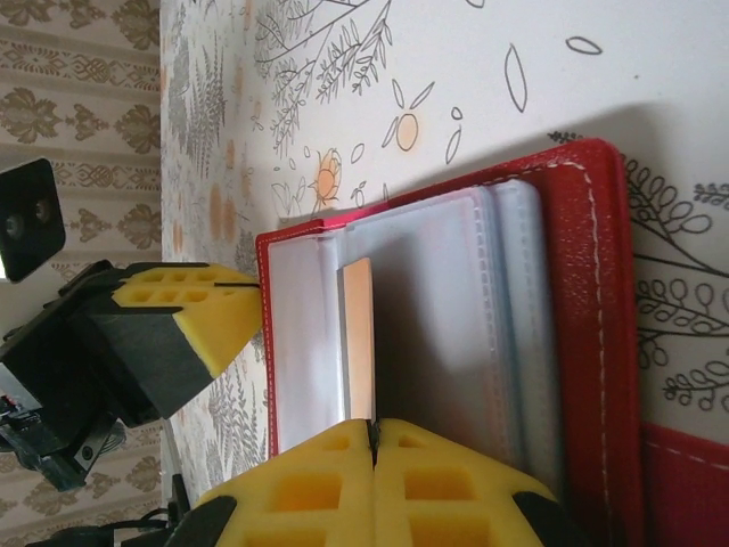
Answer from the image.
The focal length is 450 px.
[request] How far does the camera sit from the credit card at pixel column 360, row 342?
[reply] 9.9 centimeters
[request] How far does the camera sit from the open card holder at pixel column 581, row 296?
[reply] 7.0 centimeters
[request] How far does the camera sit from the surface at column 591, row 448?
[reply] 6.9 centimeters
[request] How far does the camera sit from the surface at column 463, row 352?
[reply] 8.4 centimeters
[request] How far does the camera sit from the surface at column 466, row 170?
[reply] 9.5 centimeters
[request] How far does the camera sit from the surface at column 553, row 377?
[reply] 7.3 centimeters
